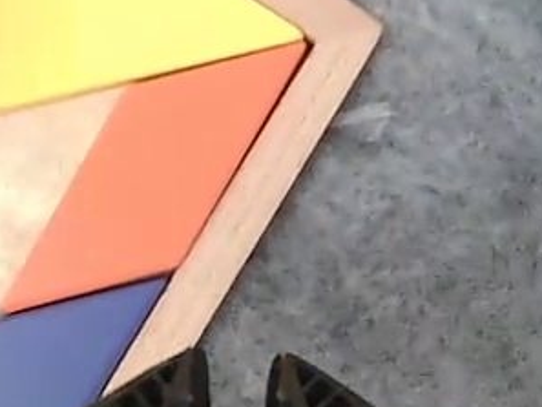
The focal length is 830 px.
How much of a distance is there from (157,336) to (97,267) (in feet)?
0.058

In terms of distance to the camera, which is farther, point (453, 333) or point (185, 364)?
point (453, 333)

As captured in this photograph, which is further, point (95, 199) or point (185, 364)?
point (95, 199)

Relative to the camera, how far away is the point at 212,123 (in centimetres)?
15.6

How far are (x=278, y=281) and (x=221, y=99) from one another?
0.127ft

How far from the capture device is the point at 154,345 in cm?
15.7

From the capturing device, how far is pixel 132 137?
15.5 cm

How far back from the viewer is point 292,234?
168mm

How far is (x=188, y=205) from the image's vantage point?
156mm

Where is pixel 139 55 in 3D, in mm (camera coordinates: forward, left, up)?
(155, 24, 27)

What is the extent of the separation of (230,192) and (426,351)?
5.4cm

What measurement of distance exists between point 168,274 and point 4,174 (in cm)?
3.7

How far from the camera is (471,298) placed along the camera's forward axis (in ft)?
0.566

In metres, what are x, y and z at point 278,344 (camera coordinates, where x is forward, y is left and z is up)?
(0.168, -0.001, -0.029)

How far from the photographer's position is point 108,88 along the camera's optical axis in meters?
0.155

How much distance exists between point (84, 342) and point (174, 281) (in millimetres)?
20

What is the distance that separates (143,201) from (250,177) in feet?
0.068

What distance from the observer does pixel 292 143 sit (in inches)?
6.25

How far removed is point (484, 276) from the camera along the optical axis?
0.173m

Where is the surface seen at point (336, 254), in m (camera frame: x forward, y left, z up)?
(0.169, -0.013, -0.010)
